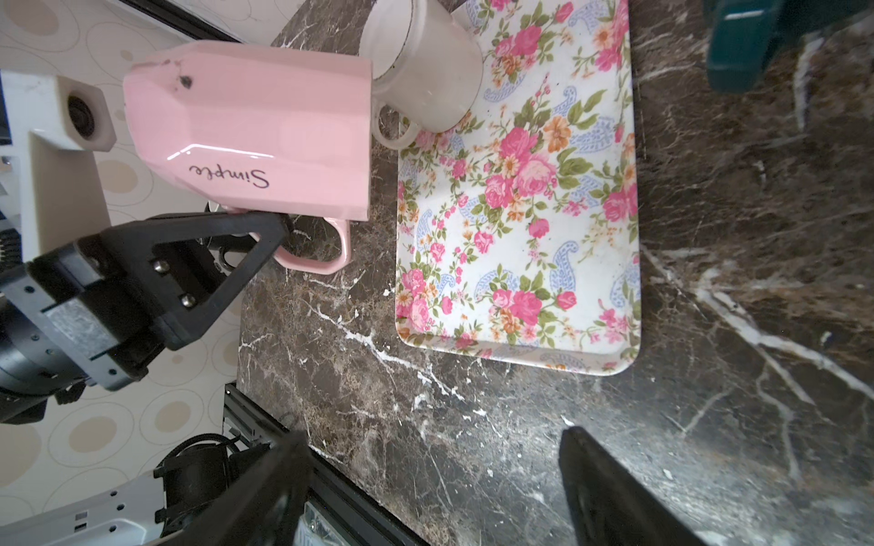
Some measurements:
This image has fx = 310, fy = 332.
Would a sideways shift to the camera's left take the gripper toward or away from the pink mug at column 250, row 120? Answer in JSON.
Answer:
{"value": "toward"}
If some code reports x(the pink mug at column 250, row 120) < x(the white mug at column 426, row 55) for this photo, which way across the image, left or right, does its x-axis run? Answer in JSON.
Answer:
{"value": "right"}
